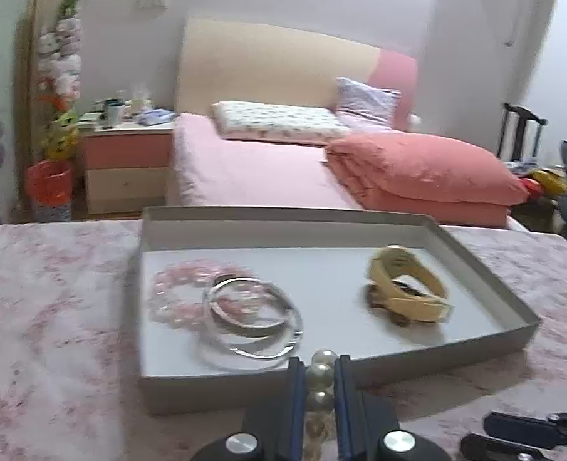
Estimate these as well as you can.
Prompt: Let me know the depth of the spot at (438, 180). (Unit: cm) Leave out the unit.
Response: 123.6

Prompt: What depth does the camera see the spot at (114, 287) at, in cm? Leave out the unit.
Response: 29.1

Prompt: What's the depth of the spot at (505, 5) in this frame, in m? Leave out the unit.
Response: 2.272

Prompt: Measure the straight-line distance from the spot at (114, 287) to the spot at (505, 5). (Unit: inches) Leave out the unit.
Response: 128.9

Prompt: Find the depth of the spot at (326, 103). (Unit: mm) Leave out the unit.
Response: 2223

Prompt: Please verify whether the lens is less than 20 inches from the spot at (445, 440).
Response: Yep

